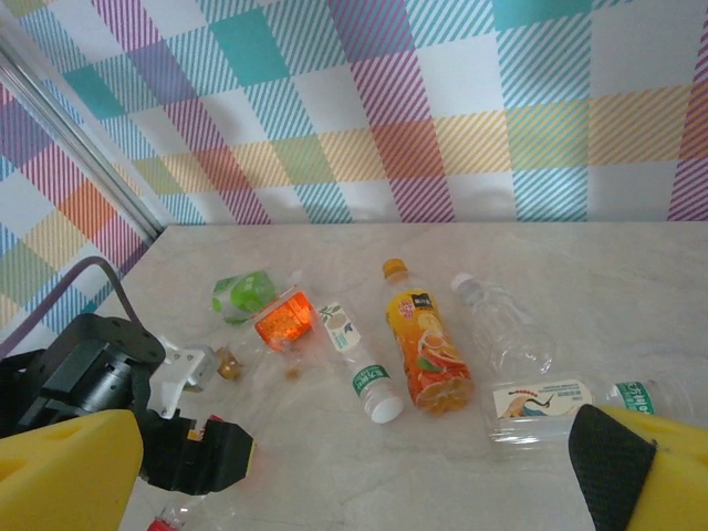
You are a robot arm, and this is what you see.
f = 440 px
Using depth, how far is pixel 84,134 from pixel 126,68? -> Taking depth into account, pixel 84,134 and pixel 126,68 are 23.3 cm apart.
Give the 3D distance separating pixel 295,25 and pixel 315,163. -> The actual distance between pixel 295,25 and pixel 315,163 is close to 20.2 cm.
At what distance from the camera does pixel 295,25 appear? -> Pixel 295,25 appears at a camera distance of 52.0 cm.
Depth reading at pixel 126,68? -> From where the picture was taken, pixel 126,68 is about 66.7 cm away.
Can you see whether pixel 372,325 or pixel 315,163 is farther from the camera? -> Seen from the camera, of pixel 372,325 and pixel 315,163 the further one is pixel 315,163.
What's the z-distance of pixel 84,134 from the camera? -> The camera is separated from pixel 84,134 by 82.6 cm.
